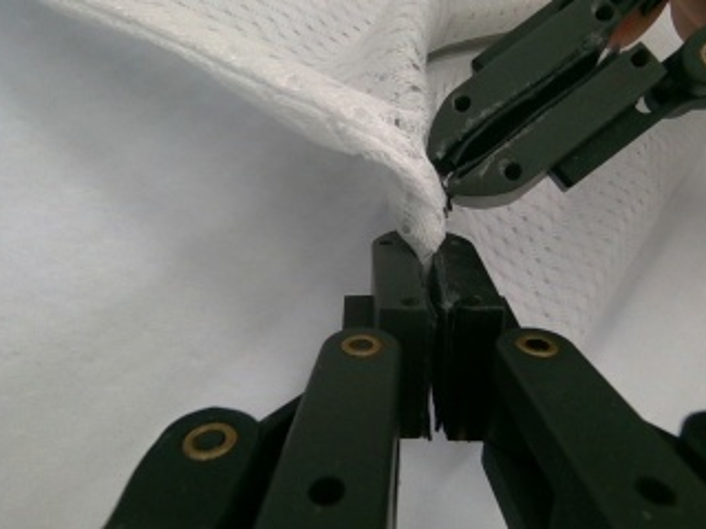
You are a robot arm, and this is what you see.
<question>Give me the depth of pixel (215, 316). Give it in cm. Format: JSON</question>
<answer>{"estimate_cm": 12.4}</answer>
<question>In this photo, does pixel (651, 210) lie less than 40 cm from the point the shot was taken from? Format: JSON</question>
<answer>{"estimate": true}</answer>
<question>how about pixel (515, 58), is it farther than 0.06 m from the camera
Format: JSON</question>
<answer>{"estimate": true}</answer>
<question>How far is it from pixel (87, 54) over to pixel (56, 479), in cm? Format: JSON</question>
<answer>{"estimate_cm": 10.5}</answer>
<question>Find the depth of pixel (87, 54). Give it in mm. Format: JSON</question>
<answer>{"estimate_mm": 129}</answer>
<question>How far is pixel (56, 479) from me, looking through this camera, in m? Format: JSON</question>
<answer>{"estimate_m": 0.104}</answer>
